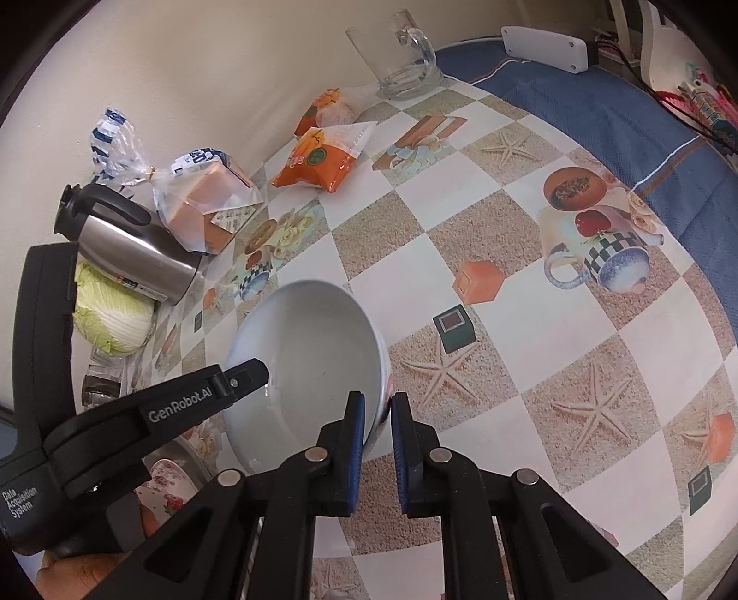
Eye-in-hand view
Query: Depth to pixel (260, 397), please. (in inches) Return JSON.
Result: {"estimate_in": 6.6}
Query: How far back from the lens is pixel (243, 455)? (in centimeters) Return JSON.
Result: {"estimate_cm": 13.7}
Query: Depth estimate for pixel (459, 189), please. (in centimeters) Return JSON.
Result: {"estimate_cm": 18.7}
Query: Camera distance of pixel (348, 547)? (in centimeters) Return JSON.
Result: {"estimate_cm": 14.3}
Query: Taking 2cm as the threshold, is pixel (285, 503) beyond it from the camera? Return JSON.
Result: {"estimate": true}
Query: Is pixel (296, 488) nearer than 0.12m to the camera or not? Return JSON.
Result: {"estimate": true}
